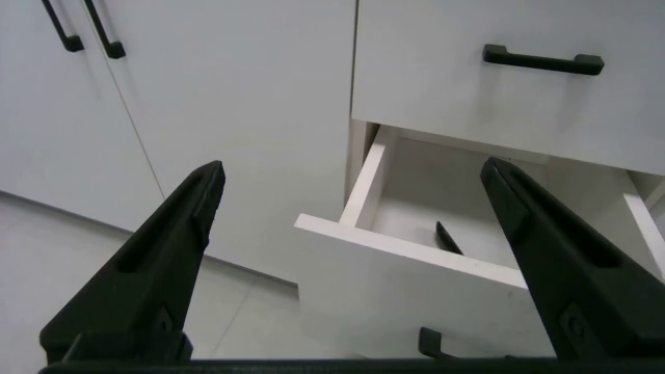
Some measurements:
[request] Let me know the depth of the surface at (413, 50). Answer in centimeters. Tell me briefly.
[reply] Maybe 37.2 centimetres.
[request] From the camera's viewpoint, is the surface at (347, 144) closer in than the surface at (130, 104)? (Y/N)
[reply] Y.
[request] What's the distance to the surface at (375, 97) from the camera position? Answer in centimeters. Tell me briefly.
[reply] 41.8 centimetres, roughly.
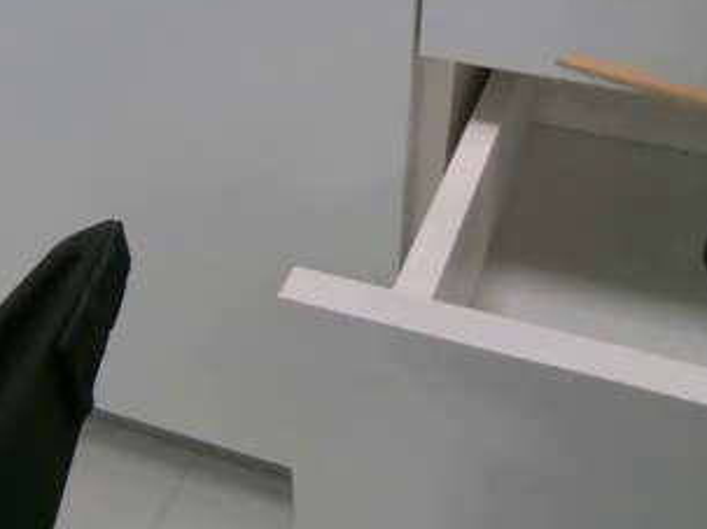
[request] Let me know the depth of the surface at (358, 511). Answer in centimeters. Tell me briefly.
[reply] Maybe 35.9 centimetres.
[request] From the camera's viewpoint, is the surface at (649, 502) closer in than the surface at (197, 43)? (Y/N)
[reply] Y.
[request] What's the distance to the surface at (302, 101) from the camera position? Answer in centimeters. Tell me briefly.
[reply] 45.4 centimetres, roughly.
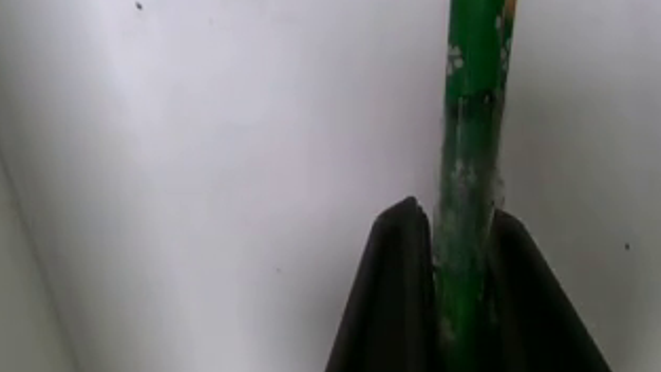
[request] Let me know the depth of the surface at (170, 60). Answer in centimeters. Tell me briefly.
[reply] Maybe 17.8 centimetres.
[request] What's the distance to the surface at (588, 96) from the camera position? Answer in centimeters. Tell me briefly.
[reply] 16.7 centimetres, roughly.
